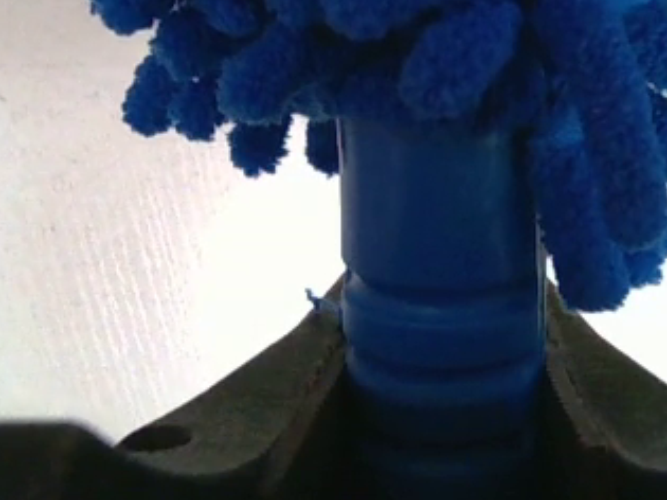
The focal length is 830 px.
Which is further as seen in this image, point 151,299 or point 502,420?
point 151,299

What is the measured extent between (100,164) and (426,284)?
8.01 inches

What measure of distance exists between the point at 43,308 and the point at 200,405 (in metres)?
0.23

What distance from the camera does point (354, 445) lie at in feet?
0.36

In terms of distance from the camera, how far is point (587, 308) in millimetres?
92

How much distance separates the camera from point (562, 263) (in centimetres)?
9.3

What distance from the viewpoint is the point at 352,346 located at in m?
0.10

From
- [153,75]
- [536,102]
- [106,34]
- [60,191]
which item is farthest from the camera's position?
[60,191]

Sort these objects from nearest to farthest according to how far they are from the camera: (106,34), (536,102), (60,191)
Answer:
(536,102) < (106,34) < (60,191)

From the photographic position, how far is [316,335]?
0.368 feet

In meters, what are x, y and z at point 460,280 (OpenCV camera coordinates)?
(0.015, 0.004, 0.099)

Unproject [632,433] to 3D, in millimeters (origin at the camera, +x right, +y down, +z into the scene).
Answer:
(27, 17, 75)

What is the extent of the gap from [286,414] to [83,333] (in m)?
0.23

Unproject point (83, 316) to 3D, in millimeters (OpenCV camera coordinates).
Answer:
(-85, 22, 303)

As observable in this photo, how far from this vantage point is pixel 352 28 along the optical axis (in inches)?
3.23

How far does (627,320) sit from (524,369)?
22.2 cm

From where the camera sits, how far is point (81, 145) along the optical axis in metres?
0.28

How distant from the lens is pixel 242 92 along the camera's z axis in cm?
9.2

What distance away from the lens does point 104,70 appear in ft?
0.88

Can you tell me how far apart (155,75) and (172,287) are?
19.5cm

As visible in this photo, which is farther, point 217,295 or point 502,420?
point 217,295
